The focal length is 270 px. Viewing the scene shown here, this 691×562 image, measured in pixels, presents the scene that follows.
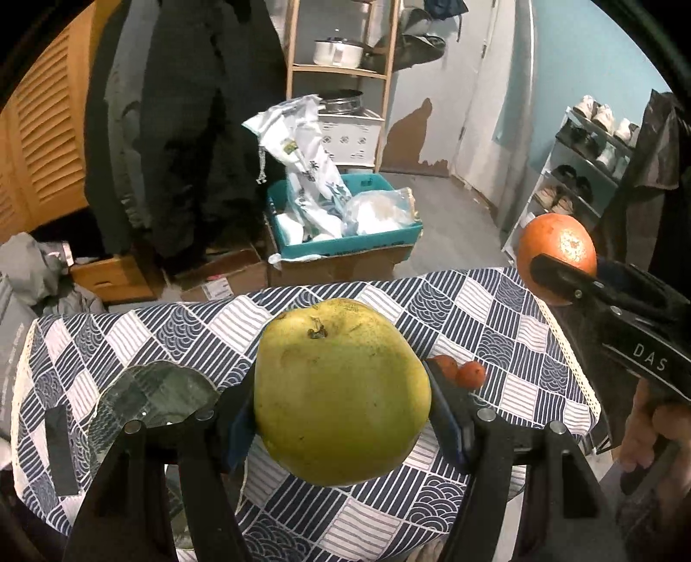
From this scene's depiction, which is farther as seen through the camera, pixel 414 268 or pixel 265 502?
pixel 414 268

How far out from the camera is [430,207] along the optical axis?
1432 millimetres

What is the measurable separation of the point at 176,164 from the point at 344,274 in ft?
1.506

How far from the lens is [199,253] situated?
77.4cm

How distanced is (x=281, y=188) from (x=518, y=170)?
4.394 ft

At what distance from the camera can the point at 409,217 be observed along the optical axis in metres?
0.605

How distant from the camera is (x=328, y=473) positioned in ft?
0.230

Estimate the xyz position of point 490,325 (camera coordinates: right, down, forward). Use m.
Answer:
(0.275, 0.063, 0.440)

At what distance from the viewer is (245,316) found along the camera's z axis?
1.198ft

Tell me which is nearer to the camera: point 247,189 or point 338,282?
point 247,189

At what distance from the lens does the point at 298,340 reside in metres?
0.078

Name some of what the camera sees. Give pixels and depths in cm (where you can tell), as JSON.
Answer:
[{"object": "wooden shelf", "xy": [340, 69], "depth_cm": 54.8}, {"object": "teal crate", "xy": [345, 241], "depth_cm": 56.2}, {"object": "orange", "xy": [557, 255], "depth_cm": 11.8}, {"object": "shoe rack", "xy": [579, 172]}, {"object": "large yellow-green pear-like fruit", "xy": [340, 389], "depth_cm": 7.0}, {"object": "patterned tablecloth", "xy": [194, 328], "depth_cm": 34.4}]

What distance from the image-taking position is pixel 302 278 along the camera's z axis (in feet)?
1.984

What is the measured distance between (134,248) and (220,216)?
0.326 metres

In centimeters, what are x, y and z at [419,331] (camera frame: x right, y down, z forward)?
(12.3, 6.5, 41.5)

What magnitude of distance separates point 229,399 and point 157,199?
1.745 feet

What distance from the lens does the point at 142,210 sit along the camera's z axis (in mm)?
445

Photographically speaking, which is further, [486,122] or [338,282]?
[486,122]
